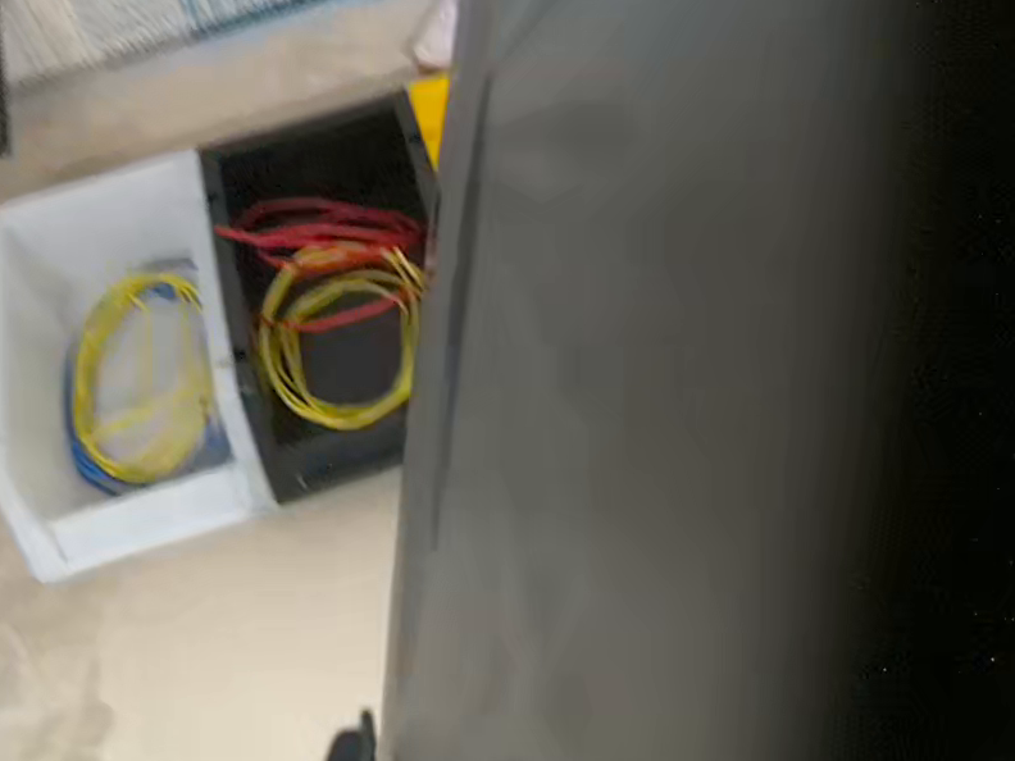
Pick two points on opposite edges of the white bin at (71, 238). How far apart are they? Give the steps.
Actual size ≈ 18.8 cm
Opposite edges: (64, 186), (142, 551)
Size in the image = sqrt((142 - 64)^2 + (551 - 186)^2) = 373 px
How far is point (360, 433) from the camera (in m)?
0.428
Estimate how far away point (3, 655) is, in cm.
44.3
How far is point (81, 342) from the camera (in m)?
0.503
